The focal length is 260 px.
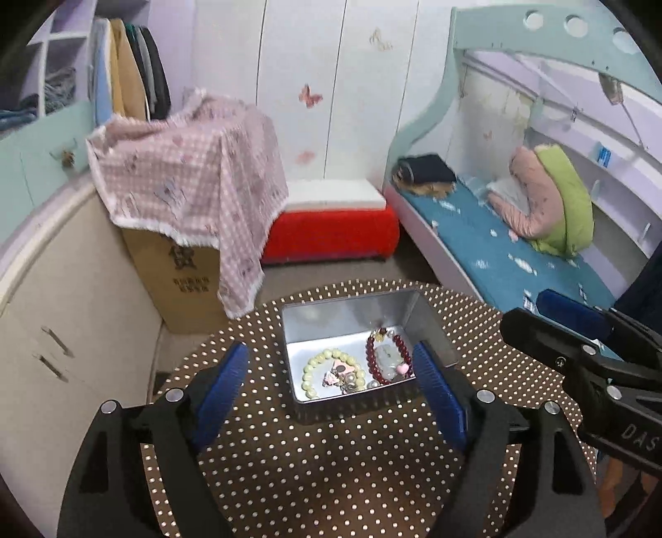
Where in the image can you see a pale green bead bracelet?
[316,362]

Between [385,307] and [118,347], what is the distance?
877 mm

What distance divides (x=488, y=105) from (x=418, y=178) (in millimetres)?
867

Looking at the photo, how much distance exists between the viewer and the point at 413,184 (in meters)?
1.272

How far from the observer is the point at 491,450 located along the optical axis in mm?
48

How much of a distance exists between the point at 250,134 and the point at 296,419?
0.928 m

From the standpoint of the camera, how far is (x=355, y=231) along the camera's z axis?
4.322 ft

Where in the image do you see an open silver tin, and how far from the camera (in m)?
(348,317), 0.264 m

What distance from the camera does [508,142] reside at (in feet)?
4.558

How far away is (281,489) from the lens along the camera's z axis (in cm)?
16.2

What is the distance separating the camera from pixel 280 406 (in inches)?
8.77

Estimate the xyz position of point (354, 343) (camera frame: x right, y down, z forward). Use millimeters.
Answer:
(25, 74, 282)

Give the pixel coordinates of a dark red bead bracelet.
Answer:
(372, 361)

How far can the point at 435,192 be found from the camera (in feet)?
4.226

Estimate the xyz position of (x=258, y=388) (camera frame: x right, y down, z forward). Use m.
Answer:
(-0.075, 0.112, 0.234)

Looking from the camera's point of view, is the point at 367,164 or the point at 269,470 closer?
the point at 269,470

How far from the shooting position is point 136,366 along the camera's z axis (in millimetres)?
717

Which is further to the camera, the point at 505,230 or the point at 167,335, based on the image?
the point at 505,230

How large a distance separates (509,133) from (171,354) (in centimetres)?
250.7

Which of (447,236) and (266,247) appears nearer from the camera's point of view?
(447,236)
